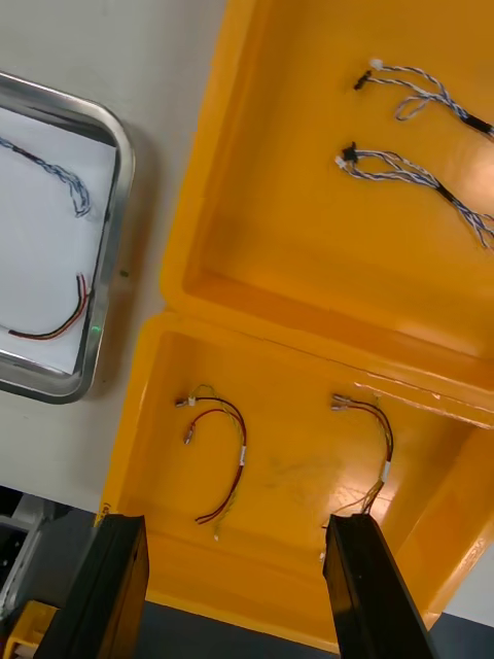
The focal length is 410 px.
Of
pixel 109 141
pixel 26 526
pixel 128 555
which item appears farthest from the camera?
pixel 26 526

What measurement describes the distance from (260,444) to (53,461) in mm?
228

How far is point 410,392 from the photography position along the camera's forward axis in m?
0.308

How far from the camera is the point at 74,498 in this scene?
0.455m

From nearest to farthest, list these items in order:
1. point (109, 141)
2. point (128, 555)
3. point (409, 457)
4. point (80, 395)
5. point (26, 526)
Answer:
point (128, 555)
point (109, 141)
point (80, 395)
point (409, 457)
point (26, 526)

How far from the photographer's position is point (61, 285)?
0.362 meters

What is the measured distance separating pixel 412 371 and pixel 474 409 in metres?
0.060

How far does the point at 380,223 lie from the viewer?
1.070 ft

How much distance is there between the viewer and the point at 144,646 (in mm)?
1683

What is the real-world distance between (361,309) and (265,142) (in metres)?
0.159

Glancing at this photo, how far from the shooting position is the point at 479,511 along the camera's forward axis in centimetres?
35.5

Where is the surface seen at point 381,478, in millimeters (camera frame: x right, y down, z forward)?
(145, 152, 411)

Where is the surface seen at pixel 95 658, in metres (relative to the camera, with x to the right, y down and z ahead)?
(-0.024, 0.056, 0.068)

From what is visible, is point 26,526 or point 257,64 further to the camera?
point 26,526

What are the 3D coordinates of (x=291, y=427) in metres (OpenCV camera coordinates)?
(0.052, 0.097, 0.398)

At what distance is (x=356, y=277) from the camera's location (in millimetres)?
343

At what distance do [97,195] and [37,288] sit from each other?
0.103 metres

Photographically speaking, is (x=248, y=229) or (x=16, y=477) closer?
(x=248, y=229)

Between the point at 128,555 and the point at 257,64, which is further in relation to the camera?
the point at 257,64

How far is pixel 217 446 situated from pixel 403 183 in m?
0.292

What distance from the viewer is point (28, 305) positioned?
0.370m

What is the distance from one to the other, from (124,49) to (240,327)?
22.4 centimetres

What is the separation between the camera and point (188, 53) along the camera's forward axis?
297 mm
